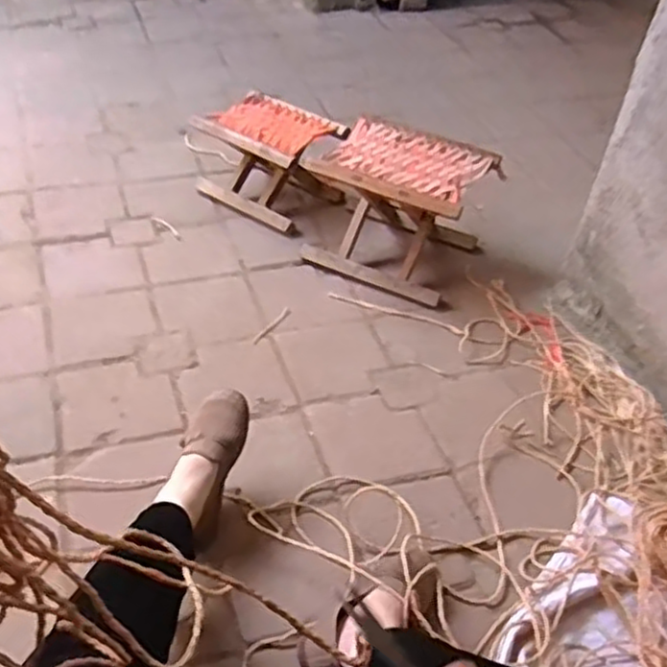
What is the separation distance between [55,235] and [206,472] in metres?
0.885

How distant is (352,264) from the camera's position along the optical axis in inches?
62.83

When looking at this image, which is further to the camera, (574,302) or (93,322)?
(574,302)

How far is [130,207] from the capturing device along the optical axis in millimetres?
1755

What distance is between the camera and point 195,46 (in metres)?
2.514

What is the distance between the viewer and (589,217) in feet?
4.884

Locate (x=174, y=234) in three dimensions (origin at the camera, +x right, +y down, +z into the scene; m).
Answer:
(-0.364, -0.220, 1.669)

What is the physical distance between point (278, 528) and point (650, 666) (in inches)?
21.86

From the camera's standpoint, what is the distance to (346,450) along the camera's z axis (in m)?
1.206

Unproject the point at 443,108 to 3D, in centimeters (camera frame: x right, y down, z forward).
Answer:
(34.8, -69.9, 237.8)

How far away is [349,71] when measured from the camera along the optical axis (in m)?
2.507

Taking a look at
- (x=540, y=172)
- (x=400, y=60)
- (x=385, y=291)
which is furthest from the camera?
(x=400, y=60)

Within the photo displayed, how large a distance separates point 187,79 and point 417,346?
1.323 metres

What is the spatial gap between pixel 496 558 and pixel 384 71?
191.1cm

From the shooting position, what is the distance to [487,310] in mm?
1553

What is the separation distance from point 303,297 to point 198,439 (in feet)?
1.852

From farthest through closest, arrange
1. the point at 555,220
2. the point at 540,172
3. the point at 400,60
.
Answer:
the point at 400,60
the point at 540,172
the point at 555,220

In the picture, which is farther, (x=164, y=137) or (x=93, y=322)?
(x=164, y=137)

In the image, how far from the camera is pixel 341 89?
238.6 cm

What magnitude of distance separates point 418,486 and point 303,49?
181.0cm

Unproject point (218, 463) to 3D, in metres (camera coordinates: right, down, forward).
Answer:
(-0.165, 0.186, 1.007)

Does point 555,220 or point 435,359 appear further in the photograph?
point 555,220

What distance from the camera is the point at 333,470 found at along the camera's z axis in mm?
1162
